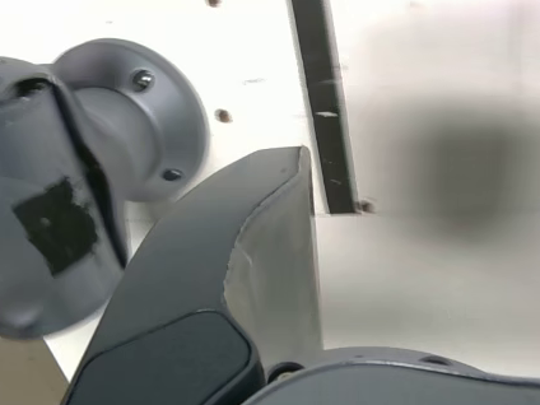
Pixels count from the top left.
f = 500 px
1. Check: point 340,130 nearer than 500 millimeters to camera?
yes
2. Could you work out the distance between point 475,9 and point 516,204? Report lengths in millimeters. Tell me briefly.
The Euclidean distance from point 475,9 to point 516,204 measures 116 millimeters.
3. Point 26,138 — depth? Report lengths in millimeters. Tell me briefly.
The distance between the lens and point 26,138 is 205 millimeters.
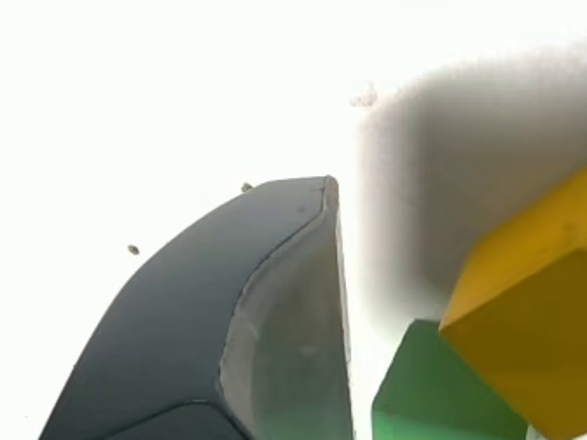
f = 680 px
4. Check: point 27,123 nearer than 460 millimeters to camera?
yes
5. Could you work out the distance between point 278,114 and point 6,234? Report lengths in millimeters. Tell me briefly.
The Euclidean distance from point 278,114 to point 6,234 measures 137 millimeters.
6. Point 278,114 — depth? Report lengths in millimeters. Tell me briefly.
The distance between the lens and point 278,114 is 188 millimeters.
